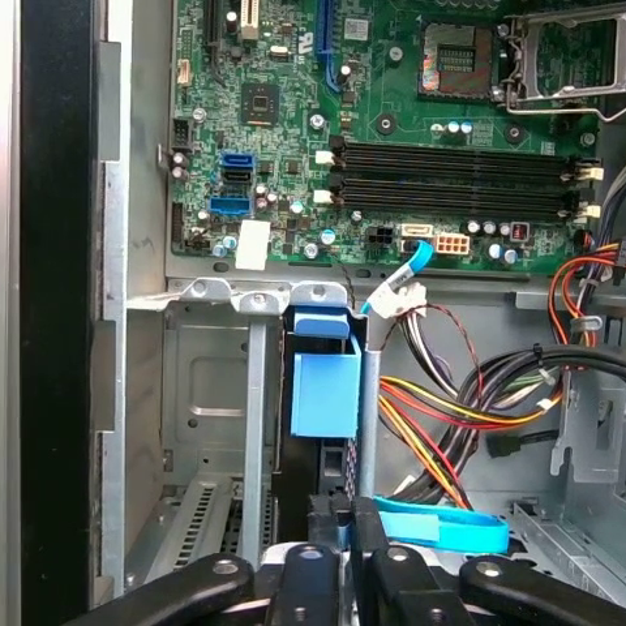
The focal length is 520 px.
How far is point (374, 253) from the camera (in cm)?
29.6
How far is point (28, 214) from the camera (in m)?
0.135
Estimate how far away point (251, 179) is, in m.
0.283
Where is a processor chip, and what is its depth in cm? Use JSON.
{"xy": [458, 52], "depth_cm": 28.8}
